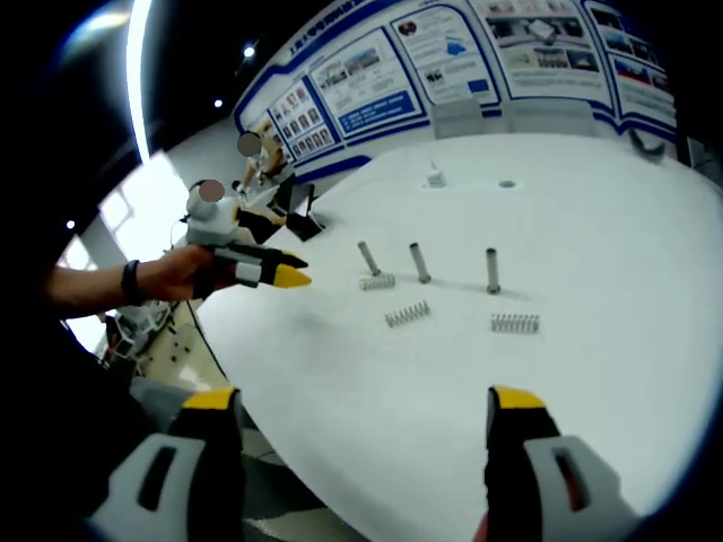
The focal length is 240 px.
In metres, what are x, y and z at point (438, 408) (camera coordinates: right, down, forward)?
(0.065, 0.114, 0.181)

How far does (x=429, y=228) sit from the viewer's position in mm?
399

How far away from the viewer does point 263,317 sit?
0.405 metres

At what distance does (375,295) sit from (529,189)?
14.82 inches

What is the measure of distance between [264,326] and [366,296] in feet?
0.629

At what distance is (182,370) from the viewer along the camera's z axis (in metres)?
1.764

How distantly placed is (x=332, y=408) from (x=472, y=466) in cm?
15.1

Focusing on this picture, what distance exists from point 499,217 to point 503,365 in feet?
0.860

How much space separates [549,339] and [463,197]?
1.150 ft

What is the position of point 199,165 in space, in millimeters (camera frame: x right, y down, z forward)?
(-3060, -2112, 3209)

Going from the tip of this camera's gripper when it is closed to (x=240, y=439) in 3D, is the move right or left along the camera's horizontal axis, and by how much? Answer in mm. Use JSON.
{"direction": "left", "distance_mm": 59}

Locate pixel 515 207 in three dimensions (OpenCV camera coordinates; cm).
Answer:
(26.5, -12.8, 34.4)

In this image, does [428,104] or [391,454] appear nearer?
[391,454]

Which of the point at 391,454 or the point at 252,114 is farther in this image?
the point at 252,114

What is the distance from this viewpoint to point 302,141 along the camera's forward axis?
2.964 metres

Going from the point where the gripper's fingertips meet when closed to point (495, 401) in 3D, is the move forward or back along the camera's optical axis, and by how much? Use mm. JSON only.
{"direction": "back", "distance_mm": 43}

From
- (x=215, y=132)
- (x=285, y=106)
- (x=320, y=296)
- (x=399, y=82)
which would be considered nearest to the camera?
(x=320, y=296)

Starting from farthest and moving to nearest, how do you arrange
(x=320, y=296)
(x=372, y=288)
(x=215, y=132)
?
(x=215, y=132) > (x=320, y=296) > (x=372, y=288)

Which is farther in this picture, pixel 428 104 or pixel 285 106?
pixel 285 106

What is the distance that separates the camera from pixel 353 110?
2167 mm

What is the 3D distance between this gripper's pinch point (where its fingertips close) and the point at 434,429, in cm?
9.6

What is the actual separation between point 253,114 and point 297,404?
4444 millimetres

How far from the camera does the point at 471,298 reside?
255 mm

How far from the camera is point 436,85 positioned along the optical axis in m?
1.497

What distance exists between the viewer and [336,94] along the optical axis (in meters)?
2.086

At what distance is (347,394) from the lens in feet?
0.749

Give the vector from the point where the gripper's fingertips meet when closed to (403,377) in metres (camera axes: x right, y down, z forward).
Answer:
(0.034, 0.035, 0.094)
